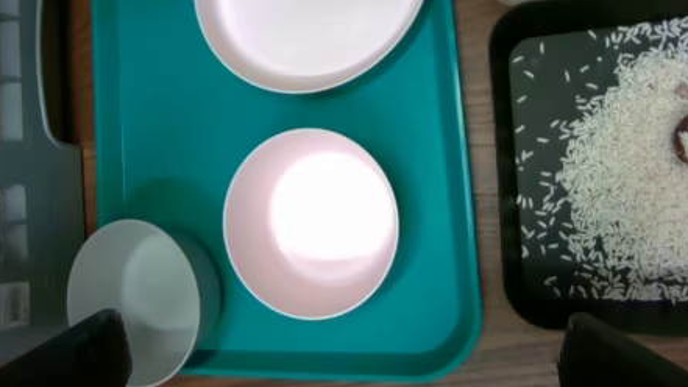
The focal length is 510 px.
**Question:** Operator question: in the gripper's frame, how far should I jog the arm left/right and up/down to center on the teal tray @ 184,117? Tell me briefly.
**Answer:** The gripper should go 13.1 cm left and 7.4 cm down.

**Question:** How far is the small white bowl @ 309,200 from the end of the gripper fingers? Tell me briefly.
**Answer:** The gap is 26.3 cm.

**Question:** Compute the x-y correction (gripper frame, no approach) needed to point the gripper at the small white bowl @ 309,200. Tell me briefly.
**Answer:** Shift 2.4 cm left and 10.7 cm down.

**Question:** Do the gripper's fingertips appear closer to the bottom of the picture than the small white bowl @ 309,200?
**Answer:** Yes.

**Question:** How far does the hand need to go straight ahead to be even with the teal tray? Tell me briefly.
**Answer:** Still 31.6 cm.

